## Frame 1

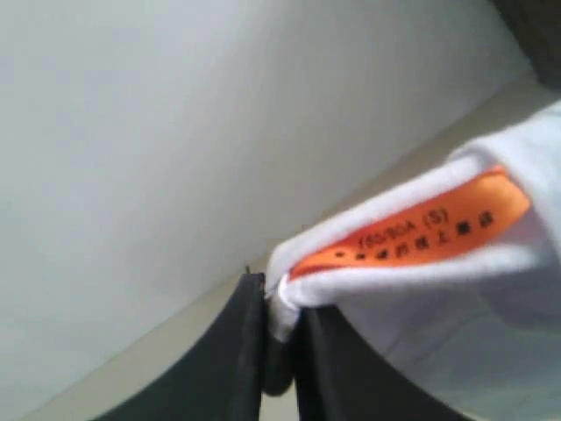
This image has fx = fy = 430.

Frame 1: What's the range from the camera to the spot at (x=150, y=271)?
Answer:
~72.5 centimetres
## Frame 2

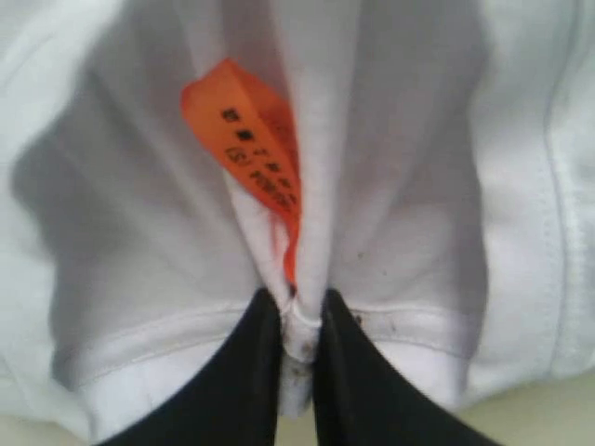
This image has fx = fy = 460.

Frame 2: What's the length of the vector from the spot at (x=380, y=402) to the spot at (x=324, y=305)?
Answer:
~3.6 centimetres
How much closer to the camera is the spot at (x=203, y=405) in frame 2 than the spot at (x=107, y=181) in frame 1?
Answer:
53.8 centimetres
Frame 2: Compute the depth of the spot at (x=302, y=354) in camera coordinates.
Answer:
~9.9 centimetres
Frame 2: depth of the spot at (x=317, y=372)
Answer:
~7.8 centimetres
